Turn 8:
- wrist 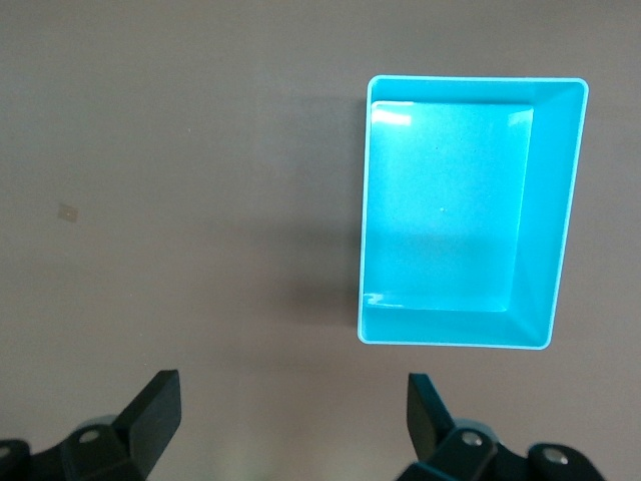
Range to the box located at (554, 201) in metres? It's about 0.47 m away.
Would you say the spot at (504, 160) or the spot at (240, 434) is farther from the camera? The spot at (240, 434).
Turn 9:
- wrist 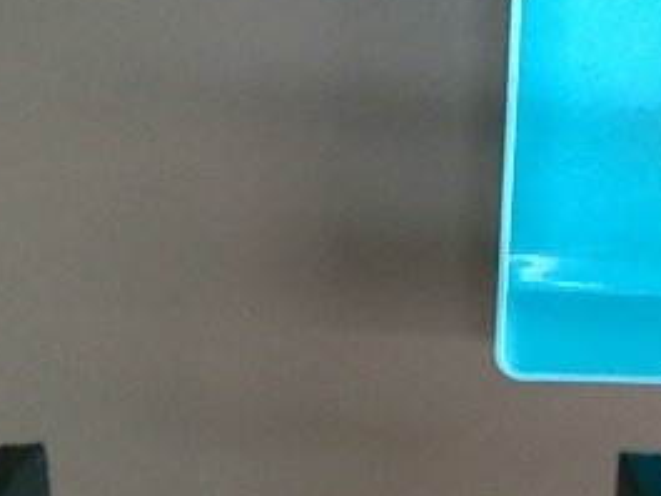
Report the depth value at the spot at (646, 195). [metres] I'd say 0.56 m.
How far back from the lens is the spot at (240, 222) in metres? The camera is 0.59 m from the spot at (240, 222).
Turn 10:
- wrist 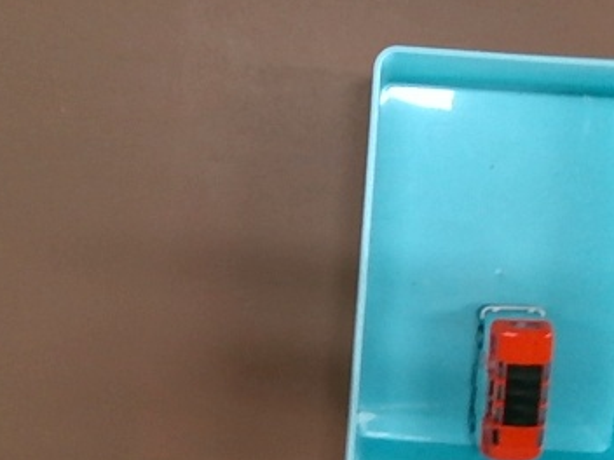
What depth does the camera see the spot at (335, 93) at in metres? 0.54 m.
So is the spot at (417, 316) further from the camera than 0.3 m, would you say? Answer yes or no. yes
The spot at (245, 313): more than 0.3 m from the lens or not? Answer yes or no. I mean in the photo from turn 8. yes
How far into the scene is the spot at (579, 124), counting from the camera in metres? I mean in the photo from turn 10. Approximately 0.53 m.
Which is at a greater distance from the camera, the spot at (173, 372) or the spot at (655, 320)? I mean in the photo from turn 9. The spot at (173, 372) sits farther back.
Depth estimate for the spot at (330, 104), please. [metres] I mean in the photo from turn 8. Roughly 0.53 m from the viewpoint.
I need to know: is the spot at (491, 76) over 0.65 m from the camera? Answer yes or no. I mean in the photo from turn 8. no
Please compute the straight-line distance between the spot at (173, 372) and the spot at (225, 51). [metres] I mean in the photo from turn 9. Roughly 0.21 m.
